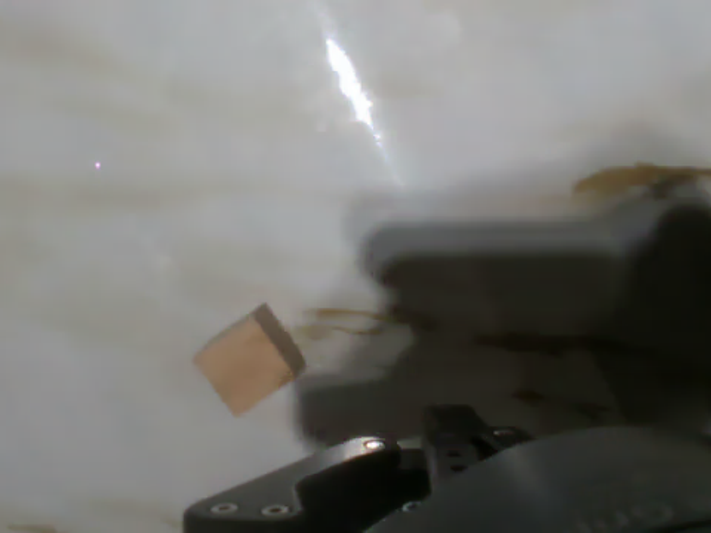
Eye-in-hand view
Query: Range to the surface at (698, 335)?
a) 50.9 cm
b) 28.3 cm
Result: b
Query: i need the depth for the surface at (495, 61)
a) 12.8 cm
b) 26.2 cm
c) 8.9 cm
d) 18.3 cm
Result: b
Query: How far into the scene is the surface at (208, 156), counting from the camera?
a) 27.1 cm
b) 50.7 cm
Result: a
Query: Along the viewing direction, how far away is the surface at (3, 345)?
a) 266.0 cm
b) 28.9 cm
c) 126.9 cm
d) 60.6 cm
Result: b
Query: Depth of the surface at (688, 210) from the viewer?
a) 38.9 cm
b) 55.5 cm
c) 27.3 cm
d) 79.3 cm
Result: c
